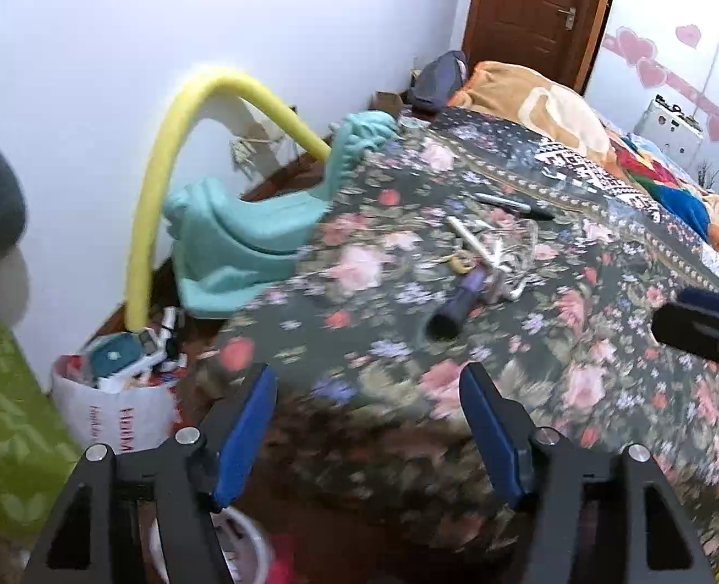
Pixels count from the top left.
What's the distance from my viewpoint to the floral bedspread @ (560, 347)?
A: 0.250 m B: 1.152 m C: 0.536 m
A
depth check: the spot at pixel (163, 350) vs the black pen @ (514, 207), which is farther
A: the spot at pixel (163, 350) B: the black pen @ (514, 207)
A
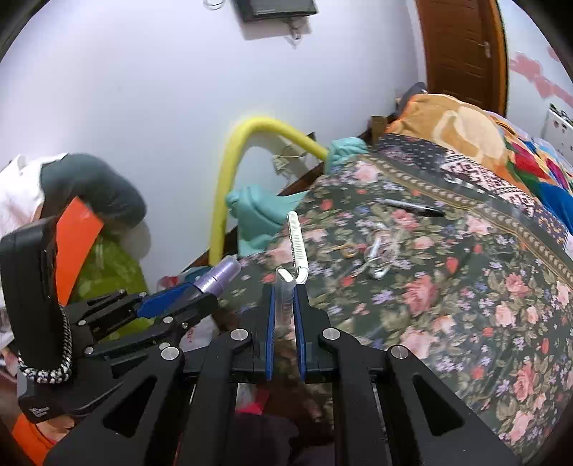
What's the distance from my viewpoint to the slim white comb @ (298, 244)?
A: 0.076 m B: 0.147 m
B
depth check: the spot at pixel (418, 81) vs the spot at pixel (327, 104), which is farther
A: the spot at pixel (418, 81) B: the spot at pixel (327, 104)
A
